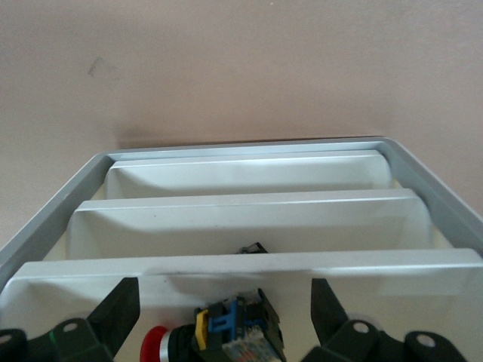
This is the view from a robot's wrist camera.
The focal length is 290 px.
1. Right or left: which way to slide the gripper toward the drawer at pixel (x=250, y=265)?
right
2. What's the gripper-frame vertical offset between the gripper's line and the drawer at pixel (x=250, y=265)?
up by 0.8 in
